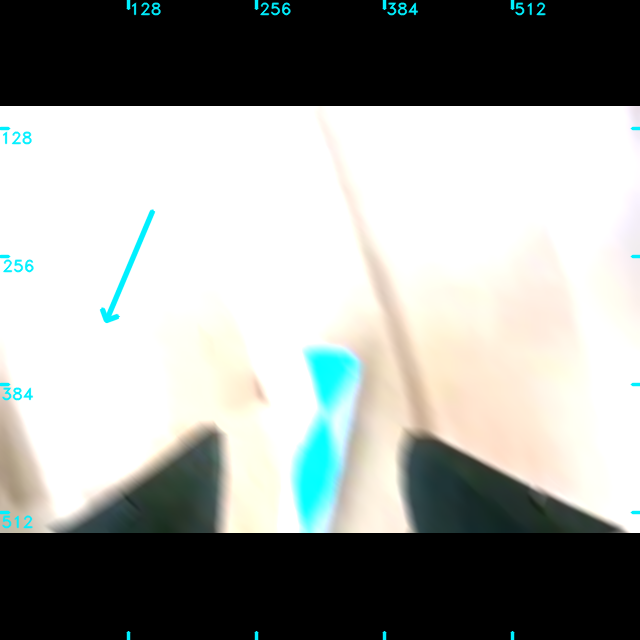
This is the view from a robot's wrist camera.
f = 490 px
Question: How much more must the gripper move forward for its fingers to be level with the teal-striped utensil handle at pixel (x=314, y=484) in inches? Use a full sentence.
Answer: Along the gripper's pointing direction, the teal-striped utensil handle at pixel (x=314, y=484) lies ahead of the fingertips by 0.6 inches.

